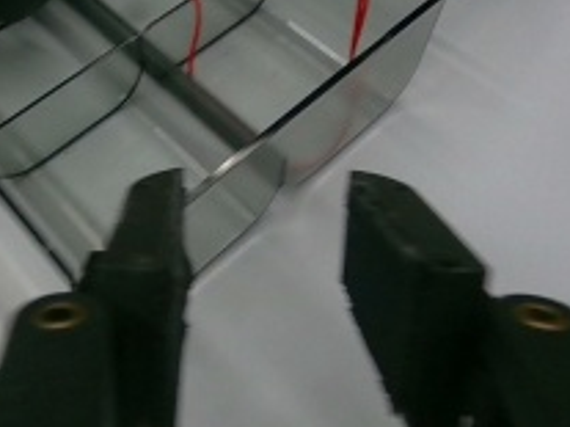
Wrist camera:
* **the spot at (428, 373) camera distance:** 8 cm
* **the spot at (246, 39) compared to the spot at (309, 100), nearer:** the spot at (309, 100)
* **nearer to lens (the spot at (384, 73) / the spot at (433, 414)):** the spot at (433, 414)
* **straight-line distance the spot at (163, 114) to the spot at (384, 73):** 7 cm
* **distance from camera to the spot at (163, 114):** 19 cm
* **Euclidean the spot at (386, 81)–the spot at (433, 414):** 12 cm
* **Euclidean distance the spot at (309, 100) to the spot at (246, 39):** 7 cm
